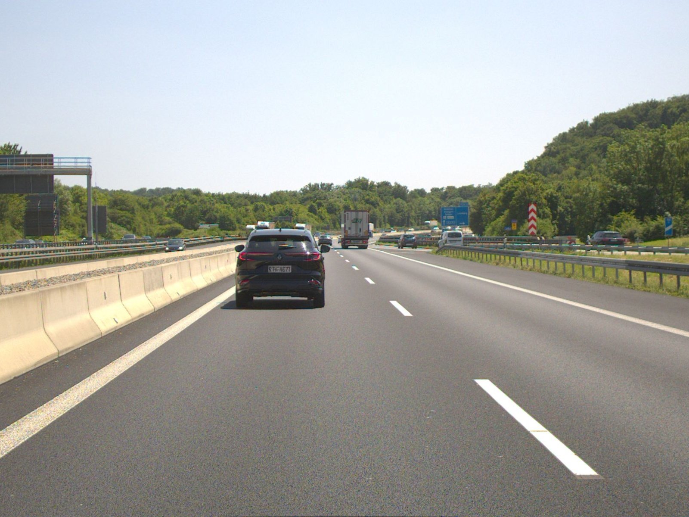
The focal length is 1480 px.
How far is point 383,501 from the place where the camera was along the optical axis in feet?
27.3

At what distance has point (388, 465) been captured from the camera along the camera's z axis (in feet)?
31.3

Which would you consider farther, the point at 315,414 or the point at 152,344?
the point at 152,344

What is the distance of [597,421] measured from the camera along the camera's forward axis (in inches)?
468

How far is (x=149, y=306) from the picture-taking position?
26.1m

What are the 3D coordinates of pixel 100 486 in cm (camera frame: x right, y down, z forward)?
(-145, 134, 875)

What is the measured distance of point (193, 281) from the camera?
35258 mm

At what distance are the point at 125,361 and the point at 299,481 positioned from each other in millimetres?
8421

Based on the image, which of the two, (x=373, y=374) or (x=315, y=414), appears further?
(x=373, y=374)

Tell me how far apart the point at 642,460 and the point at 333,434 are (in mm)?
2490

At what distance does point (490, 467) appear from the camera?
9.52 m

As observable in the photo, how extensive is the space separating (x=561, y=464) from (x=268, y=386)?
5176 mm

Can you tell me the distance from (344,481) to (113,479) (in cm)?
141

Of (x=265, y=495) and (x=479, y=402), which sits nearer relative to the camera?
(x=265, y=495)

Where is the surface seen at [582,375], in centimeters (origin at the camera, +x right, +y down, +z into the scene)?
(251, 122, 1555)

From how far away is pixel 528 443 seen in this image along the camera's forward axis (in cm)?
1077

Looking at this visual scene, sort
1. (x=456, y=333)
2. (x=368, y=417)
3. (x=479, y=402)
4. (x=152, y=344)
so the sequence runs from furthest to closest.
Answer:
(x=456, y=333), (x=152, y=344), (x=479, y=402), (x=368, y=417)

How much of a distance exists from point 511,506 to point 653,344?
1193 cm

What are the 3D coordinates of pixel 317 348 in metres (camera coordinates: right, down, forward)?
(-0.35, 1.14, 18.83)

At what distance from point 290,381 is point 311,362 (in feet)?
7.10

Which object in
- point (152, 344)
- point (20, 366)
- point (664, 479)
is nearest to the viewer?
point (664, 479)

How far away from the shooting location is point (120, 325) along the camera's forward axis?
21.9 metres

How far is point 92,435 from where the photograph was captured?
1087cm
